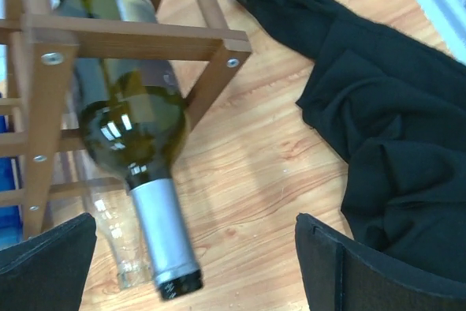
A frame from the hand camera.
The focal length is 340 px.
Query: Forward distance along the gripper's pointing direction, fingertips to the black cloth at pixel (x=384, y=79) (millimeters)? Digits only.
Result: 178
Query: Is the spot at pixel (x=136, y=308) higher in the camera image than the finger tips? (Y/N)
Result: N
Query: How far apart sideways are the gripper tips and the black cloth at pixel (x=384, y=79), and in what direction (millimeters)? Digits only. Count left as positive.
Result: -161
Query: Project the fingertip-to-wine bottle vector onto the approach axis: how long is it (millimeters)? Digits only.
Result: 83
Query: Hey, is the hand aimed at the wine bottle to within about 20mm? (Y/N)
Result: N
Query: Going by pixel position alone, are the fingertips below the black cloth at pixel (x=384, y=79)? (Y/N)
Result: Y
